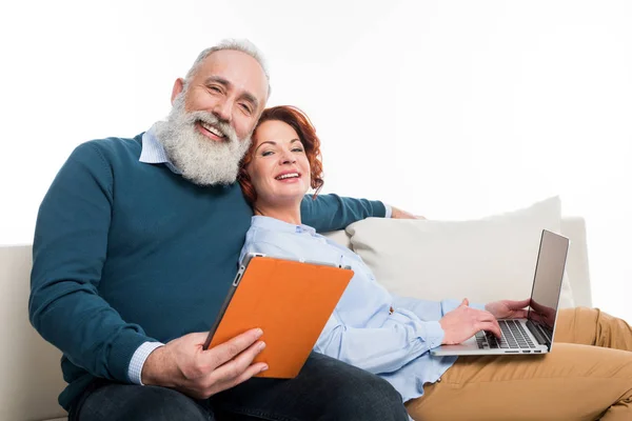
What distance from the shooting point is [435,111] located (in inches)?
128

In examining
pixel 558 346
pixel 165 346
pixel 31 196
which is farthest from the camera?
pixel 31 196

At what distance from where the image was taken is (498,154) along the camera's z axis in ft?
10.9

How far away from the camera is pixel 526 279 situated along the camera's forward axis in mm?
2203

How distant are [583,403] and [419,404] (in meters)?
0.40

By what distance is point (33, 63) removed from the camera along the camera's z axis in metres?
2.86

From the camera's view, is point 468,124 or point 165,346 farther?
point 468,124

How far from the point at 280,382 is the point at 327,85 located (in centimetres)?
196

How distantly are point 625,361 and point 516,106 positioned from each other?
1948 mm

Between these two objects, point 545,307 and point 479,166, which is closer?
point 545,307

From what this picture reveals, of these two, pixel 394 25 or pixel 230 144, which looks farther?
pixel 394 25

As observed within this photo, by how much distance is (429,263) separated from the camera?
220 centimetres

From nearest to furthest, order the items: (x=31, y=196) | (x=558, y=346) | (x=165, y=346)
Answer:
(x=165, y=346)
(x=558, y=346)
(x=31, y=196)

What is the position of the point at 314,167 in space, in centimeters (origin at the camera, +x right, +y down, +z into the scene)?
(-1, -14, 211)

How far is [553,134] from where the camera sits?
335 centimetres

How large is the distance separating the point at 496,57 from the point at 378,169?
85 cm

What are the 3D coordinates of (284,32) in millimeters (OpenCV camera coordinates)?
(-151, -867, 3135)

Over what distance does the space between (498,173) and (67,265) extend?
2.48m

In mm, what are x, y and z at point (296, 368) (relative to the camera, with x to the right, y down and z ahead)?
(-43, 351, 1429)

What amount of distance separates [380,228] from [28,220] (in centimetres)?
163

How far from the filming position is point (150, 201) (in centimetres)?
158

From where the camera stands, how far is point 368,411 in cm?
130

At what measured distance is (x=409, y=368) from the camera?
1.64 meters
